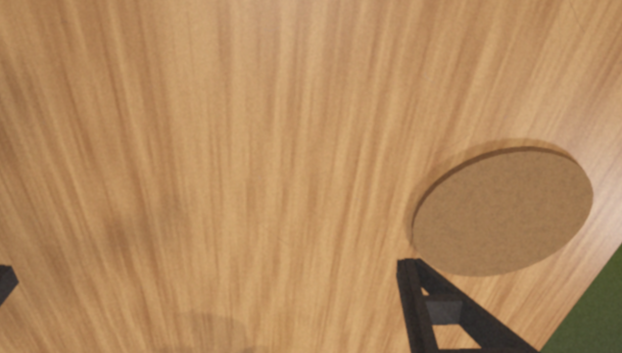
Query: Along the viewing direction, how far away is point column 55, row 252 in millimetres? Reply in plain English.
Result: Point column 55, row 252 sits about 250 mm away.
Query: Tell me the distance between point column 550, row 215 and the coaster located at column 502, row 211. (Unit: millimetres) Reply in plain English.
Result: The distance is about 26 mm.
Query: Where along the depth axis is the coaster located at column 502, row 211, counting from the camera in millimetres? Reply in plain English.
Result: It's 234 mm away.
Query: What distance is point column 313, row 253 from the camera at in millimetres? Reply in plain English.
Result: The depth is 256 mm.
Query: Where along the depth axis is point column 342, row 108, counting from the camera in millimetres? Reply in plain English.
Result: 198 mm, roughly.
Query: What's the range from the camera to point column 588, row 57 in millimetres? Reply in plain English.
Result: Looks like 186 mm.
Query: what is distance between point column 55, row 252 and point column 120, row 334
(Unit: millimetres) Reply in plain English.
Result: ~80 mm
